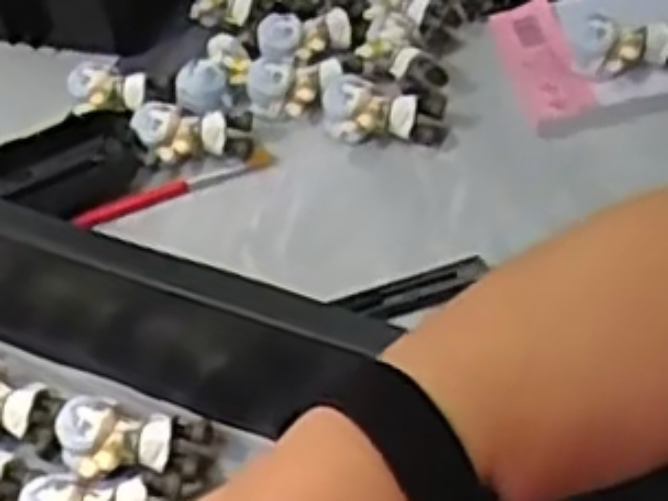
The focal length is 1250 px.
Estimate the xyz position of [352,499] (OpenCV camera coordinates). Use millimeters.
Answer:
(5, 64, 318)

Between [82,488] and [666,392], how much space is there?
244 millimetres

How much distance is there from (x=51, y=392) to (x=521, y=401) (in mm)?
261

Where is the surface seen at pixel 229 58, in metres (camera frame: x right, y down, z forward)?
(-0.054, -0.100, 0.652)

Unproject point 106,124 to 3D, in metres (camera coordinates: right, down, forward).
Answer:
(-0.115, -0.064, 0.636)

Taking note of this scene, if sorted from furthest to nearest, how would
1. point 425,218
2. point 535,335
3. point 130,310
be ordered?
1. point 425,218
2. point 130,310
3. point 535,335

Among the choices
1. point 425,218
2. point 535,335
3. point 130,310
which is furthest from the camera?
point 425,218

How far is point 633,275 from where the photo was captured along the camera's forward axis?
33.8cm

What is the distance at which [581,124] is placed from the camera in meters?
0.596

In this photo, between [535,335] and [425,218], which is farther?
[425,218]

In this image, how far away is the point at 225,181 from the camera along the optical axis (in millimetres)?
617

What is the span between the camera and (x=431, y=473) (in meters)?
0.337

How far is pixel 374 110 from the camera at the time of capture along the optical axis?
0.605m

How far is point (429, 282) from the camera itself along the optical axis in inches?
21.69

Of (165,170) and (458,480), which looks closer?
(458,480)

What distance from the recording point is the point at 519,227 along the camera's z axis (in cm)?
58.1

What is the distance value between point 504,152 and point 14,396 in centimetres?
25.2

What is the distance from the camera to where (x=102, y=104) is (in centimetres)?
65.5

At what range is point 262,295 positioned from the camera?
46.2cm

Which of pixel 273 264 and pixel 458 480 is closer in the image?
pixel 458 480

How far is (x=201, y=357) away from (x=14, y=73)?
274mm

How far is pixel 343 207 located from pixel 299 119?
6.2 centimetres

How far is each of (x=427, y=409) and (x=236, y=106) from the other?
1.090ft
